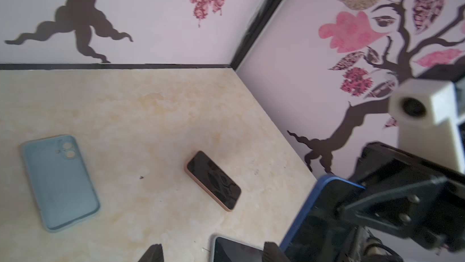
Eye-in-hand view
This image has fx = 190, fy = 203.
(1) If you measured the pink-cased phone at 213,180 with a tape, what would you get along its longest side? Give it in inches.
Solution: About 5.8 inches
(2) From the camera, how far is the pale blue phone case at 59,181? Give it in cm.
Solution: About 31.3 centimetres
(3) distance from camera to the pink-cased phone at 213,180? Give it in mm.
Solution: About 459 millimetres
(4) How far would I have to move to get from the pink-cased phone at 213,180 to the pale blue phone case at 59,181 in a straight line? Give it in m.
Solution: About 0.296 metres
